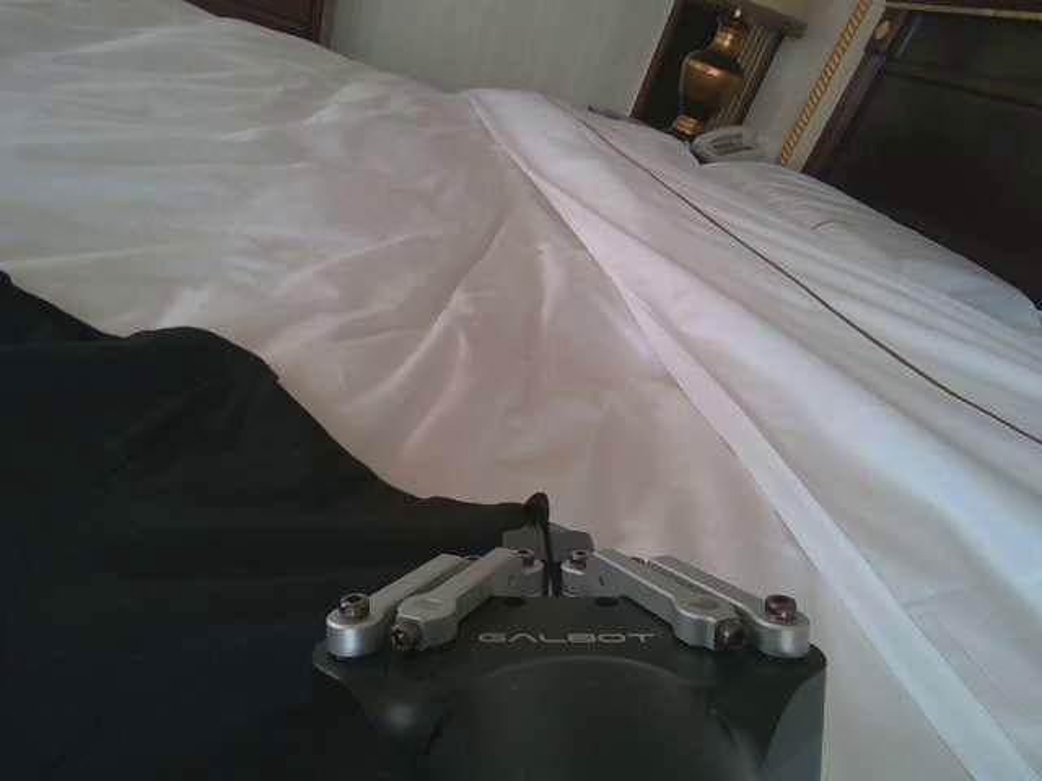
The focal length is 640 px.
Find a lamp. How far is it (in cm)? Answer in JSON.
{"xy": [710, 72], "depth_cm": 205.5}
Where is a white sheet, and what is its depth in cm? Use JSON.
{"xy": [500, 334], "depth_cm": 48.7}
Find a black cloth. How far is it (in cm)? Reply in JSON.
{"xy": [189, 524], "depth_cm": 24.7}
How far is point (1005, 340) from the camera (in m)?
0.521
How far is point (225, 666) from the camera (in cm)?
19.5
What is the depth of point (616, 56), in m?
3.208
